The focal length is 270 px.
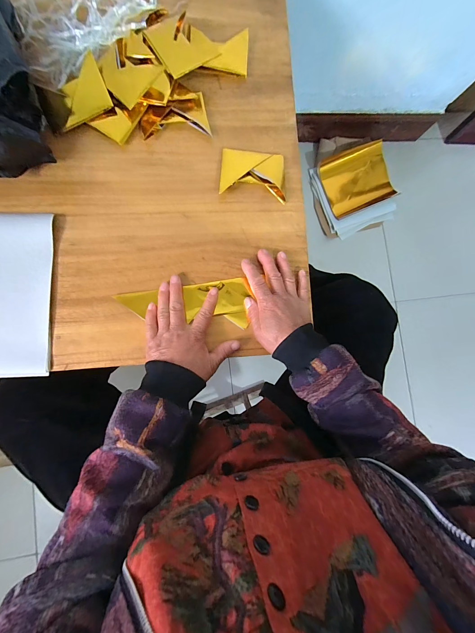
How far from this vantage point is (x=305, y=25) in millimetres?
638

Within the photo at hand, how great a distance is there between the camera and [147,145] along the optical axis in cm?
39.4

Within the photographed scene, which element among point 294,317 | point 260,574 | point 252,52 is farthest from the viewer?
point 252,52

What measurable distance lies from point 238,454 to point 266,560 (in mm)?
145

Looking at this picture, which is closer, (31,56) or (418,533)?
(418,533)

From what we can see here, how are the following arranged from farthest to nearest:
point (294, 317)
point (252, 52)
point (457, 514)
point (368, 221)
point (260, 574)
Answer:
point (368, 221) > point (252, 52) > point (294, 317) > point (457, 514) > point (260, 574)

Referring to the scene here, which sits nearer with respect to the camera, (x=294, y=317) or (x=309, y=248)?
(x=294, y=317)

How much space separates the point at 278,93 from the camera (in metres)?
0.425

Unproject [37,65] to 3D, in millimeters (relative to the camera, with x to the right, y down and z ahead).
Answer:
(-278, -349, 369)

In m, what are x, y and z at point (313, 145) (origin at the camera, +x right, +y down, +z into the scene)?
(0.268, -0.604, 0.936)

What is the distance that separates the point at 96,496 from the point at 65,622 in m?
0.080

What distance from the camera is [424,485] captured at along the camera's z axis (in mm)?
252

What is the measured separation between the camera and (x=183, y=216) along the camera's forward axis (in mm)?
393

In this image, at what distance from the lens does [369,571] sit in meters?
0.163

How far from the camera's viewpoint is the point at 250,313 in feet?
1.231

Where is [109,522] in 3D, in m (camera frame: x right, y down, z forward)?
(-0.115, 0.187, 0.240)

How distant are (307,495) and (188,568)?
10.4 cm

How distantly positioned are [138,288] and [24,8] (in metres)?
0.439

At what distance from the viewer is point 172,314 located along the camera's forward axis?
1.188ft

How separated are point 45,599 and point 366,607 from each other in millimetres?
223

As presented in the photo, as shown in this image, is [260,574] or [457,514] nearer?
[260,574]

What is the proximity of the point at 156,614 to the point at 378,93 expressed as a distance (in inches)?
44.29

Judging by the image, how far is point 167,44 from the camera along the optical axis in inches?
14.94
